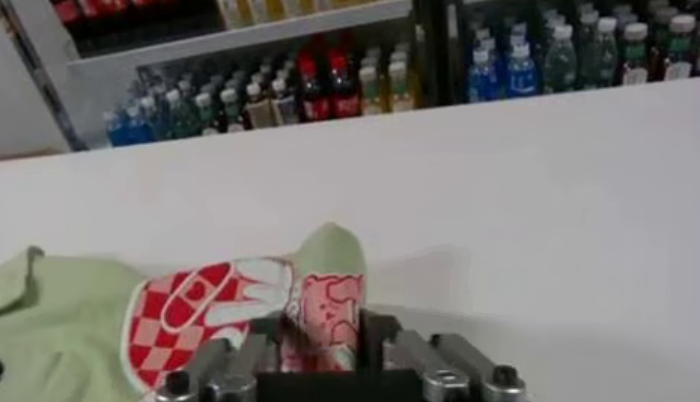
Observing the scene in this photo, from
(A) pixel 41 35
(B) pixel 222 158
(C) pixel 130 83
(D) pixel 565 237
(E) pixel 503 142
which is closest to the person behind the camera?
(D) pixel 565 237

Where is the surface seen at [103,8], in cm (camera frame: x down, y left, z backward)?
(-47.1, 60.5, -119.0)

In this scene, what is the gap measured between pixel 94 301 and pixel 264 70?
3.700ft

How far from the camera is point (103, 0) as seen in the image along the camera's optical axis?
1.18 m

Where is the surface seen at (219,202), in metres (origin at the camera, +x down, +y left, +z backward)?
(0.001, 0.103, -0.383)

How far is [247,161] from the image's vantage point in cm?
43.1

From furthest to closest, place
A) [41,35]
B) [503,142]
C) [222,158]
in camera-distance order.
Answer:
[41,35] → [222,158] → [503,142]

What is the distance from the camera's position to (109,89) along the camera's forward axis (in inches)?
56.34

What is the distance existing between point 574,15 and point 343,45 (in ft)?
1.75

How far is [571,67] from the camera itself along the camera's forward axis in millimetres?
1110

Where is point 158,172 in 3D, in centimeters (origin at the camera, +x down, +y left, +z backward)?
(-2.6, 17.6, -44.9)

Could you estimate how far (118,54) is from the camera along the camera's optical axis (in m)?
1.22

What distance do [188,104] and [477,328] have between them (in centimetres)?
121.5

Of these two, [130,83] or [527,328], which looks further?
[130,83]

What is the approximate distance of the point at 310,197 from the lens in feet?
1.20

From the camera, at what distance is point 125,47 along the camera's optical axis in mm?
1226

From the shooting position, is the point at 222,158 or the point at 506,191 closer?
the point at 506,191

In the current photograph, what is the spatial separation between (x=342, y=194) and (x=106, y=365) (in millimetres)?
188

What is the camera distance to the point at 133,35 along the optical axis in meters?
1.23

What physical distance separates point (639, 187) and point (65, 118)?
136.3 centimetres

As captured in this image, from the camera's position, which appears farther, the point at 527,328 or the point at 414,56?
the point at 414,56

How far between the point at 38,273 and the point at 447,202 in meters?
0.28

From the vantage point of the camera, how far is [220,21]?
1187 millimetres
